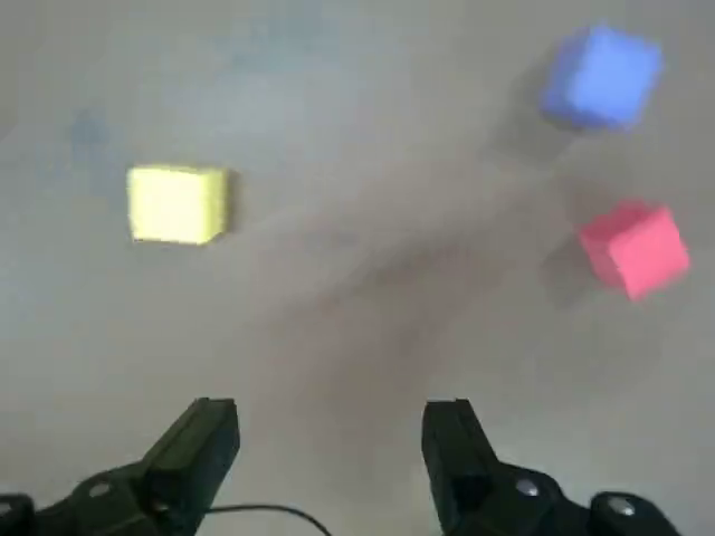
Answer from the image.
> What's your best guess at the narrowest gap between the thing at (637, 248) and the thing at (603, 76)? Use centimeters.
8.2
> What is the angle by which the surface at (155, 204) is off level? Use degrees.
2
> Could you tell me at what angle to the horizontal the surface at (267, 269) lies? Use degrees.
0
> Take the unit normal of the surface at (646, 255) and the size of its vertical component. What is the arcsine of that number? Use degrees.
89
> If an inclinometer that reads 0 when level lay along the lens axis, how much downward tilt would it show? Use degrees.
73
